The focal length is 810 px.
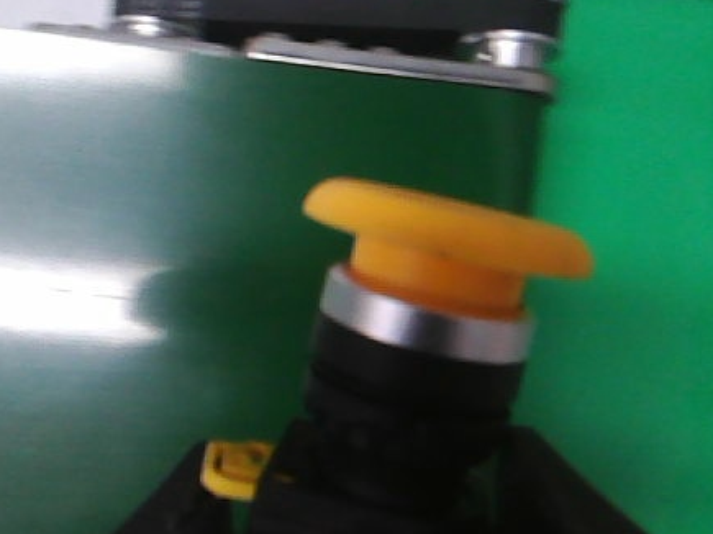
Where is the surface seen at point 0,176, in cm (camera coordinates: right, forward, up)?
(-8.1, 18.6, 2.1)

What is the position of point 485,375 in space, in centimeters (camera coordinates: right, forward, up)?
(1.6, 10.2, -1.4)

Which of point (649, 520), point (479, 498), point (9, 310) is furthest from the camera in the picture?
point (649, 520)

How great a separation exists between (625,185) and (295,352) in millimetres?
148

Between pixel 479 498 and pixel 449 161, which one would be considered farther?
pixel 449 161

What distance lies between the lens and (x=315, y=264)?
0.20 metres

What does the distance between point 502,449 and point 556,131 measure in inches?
7.19

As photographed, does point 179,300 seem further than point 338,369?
Yes

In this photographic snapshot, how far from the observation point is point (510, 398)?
10.8cm

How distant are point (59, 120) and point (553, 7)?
0.13 metres

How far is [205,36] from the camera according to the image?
0.22m

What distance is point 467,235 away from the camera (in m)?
0.10

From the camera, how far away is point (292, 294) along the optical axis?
0.20 meters

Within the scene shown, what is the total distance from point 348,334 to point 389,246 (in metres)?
0.01

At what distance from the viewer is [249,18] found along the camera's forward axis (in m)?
0.21

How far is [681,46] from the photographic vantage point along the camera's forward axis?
0.948ft

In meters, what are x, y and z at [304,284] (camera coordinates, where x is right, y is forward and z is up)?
(-0.013, 0.197, -0.004)

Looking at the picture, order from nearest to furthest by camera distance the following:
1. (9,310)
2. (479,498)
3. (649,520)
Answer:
(479,498) < (9,310) < (649,520)

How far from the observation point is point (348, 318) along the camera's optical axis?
4.08 inches

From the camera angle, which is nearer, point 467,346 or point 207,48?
point 467,346

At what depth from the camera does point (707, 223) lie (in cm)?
28.8

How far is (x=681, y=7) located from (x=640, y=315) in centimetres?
11.0

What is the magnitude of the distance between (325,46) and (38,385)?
111mm
